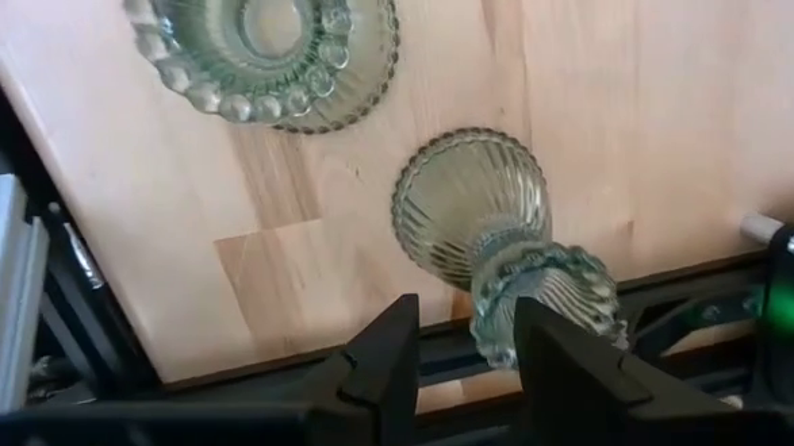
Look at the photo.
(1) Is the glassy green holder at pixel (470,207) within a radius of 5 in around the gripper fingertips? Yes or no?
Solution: Yes.
